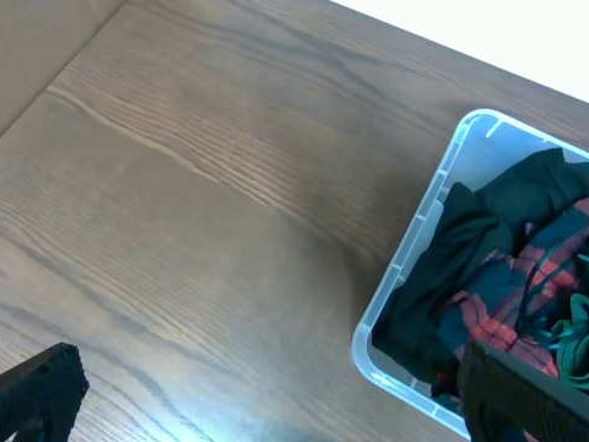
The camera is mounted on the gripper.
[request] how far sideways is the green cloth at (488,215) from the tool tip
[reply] right: 203 mm
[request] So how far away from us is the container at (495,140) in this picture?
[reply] around 391 mm
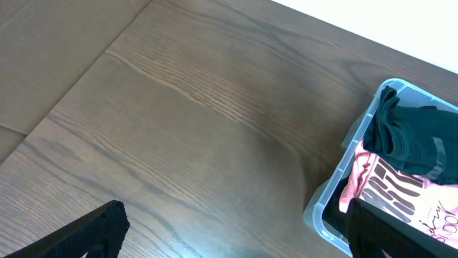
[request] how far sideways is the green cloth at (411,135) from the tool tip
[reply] right: 248 mm
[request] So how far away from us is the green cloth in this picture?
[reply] around 316 mm
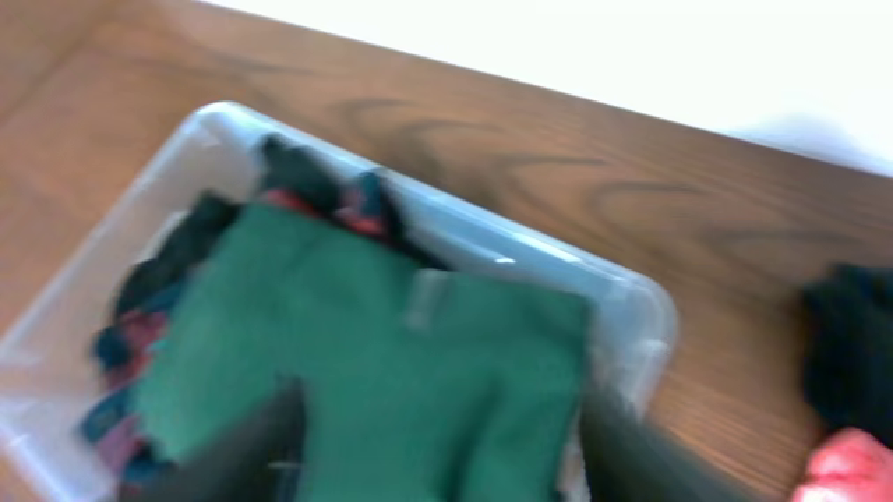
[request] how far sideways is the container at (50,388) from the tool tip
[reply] left: 289 mm
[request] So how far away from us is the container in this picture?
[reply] around 329 mm
